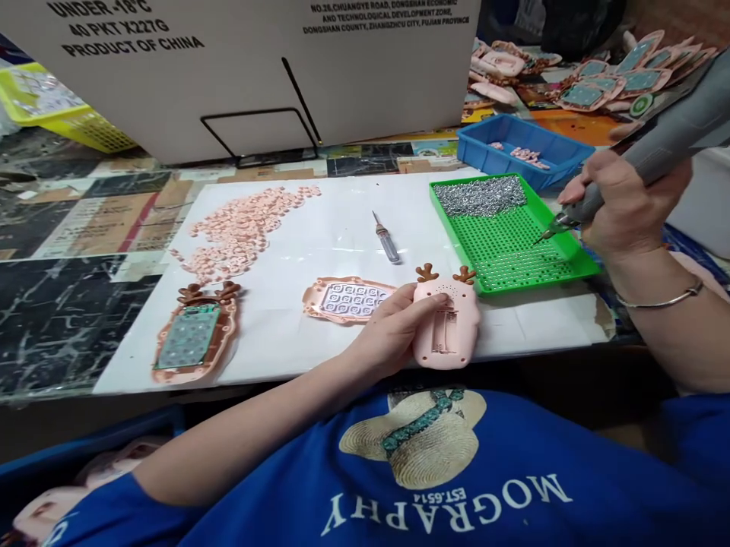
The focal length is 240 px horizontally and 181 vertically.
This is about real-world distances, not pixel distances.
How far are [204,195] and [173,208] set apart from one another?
5.5cm

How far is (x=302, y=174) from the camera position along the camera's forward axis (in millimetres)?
469

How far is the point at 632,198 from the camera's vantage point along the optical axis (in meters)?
0.128

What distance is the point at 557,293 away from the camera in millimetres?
255

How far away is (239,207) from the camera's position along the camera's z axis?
439 mm

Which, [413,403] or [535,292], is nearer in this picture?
[413,403]

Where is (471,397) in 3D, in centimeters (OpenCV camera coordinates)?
(9.6, 14.8, 20.0)

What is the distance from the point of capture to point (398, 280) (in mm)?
317

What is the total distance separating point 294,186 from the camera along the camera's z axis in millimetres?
448

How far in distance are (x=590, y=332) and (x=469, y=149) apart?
0.416 m

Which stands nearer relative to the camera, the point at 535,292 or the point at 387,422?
the point at 387,422

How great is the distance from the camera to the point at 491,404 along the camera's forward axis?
189mm

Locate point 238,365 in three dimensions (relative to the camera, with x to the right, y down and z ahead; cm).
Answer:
(-13.0, 13.2, 30.0)

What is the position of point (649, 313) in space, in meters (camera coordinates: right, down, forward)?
(0.265, 0.050, 0.168)

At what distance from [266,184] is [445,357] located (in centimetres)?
46.3

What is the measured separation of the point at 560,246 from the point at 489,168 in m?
0.225

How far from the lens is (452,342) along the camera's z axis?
0.225 m

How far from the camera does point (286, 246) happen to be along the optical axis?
378 millimetres

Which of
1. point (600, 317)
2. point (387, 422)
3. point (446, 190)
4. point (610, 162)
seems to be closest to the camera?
point (610, 162)

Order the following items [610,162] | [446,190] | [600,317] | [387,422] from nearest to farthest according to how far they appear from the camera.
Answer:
[610,162] < [387,422] < [600,317] < [446,190]

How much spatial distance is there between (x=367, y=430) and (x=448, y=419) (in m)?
0.065

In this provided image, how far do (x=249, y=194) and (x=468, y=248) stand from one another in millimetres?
381

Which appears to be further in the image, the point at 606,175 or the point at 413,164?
the point at 413,164
